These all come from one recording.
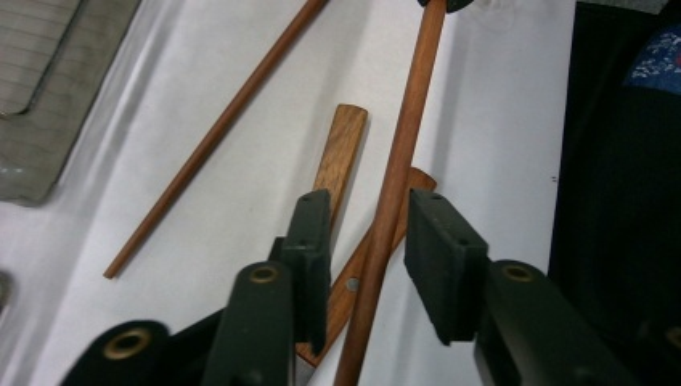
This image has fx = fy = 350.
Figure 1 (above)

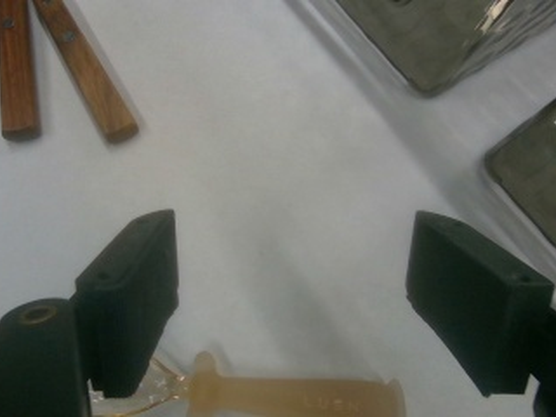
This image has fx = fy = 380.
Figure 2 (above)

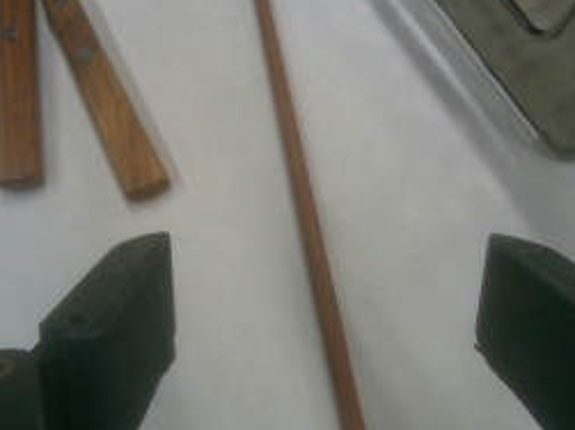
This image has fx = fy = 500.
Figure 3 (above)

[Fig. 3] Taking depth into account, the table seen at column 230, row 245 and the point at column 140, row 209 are 4 cm apart.
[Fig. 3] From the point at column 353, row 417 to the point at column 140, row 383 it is 10 cm.
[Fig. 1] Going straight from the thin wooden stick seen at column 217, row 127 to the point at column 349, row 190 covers 8 cm.
